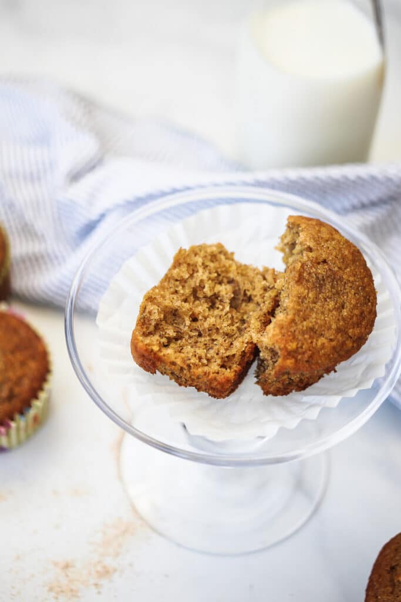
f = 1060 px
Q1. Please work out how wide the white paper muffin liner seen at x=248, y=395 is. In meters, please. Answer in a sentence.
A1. In reality, the white paper muffin liner seen at x=248, y=395 is 0.111 m wide.

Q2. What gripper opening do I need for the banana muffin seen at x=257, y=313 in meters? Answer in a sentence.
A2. A gripper closing on the banana muffin seen at x=257, y=313 needs an opening of about 0.063 m.

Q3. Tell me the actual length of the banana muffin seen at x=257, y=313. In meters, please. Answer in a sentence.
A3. Based on the photo, the length of the banana muffin seen at x=257, y=313 is estimated at 0.097 m.

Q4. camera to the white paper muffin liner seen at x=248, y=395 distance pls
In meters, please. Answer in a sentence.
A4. The distance between the camera and the white paper muffin liner seen at x=248, y=395 comes out to 0.424 m.

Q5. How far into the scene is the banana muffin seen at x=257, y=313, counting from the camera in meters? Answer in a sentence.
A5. The camera sees the banana muffin seen at x=257, y=313 at a depth of 0.420 m.

